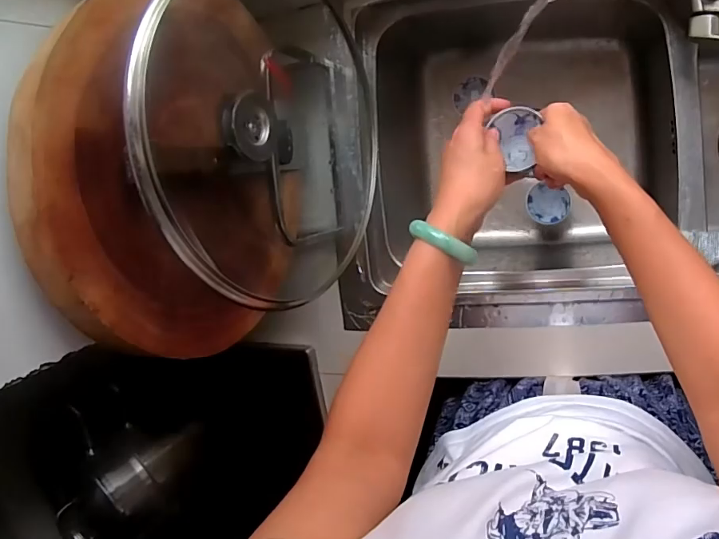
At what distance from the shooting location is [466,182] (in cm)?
40.3

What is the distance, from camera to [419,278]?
40.1 centimetres

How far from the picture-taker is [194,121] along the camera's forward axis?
0.416 m

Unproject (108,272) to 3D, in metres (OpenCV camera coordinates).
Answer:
(-0.195, 0.002, 0.340)

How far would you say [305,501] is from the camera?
1.073 ft

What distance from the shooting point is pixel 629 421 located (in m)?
0.378

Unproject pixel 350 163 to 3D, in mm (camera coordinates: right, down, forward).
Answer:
(-14, -131, 606)

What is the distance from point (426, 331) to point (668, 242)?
0.209 metres

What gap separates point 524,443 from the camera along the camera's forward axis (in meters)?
0.358

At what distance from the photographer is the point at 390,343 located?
0.401m

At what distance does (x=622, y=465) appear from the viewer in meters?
0.315

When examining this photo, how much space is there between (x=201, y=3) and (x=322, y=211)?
28.7cm

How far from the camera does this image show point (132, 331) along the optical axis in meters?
0.362

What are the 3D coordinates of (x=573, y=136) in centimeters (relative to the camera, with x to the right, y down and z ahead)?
(17.7, -11.4, 37.5)
